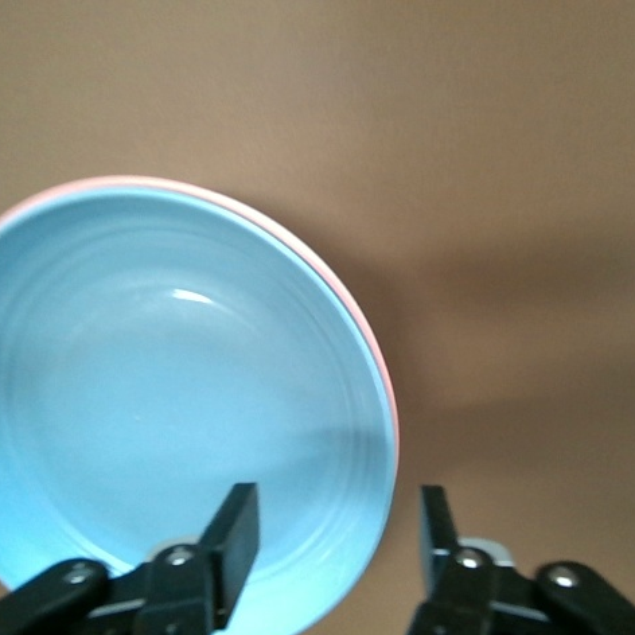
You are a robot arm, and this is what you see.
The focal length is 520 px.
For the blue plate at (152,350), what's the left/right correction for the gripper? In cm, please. 8.8 centimetres to the left
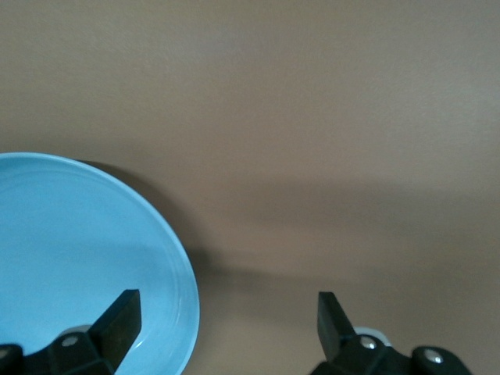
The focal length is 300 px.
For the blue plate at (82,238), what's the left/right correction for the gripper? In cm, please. 10.7 centimetres to the left
